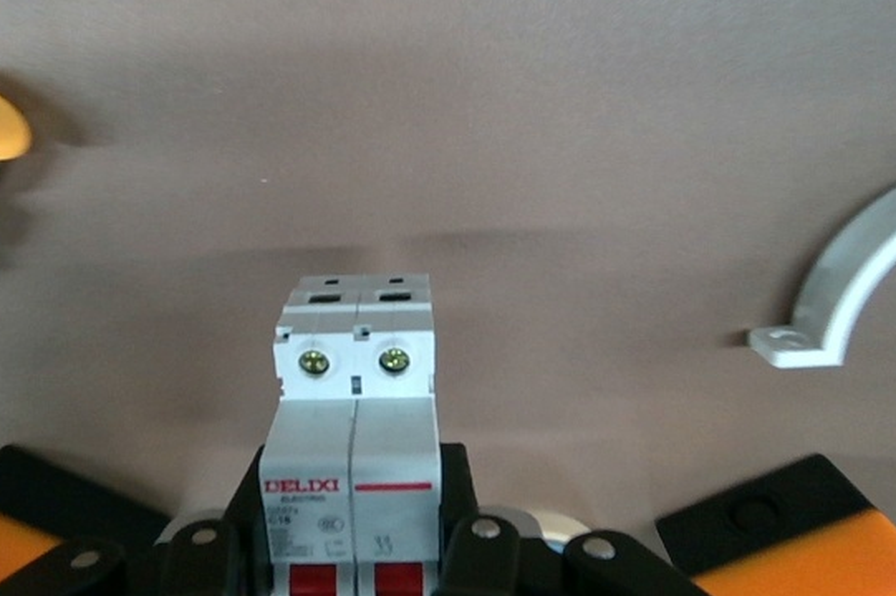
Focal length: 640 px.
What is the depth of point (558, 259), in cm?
23.0
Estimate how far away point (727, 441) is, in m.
0.251
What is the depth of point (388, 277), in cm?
18.0
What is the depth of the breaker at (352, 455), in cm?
12.8
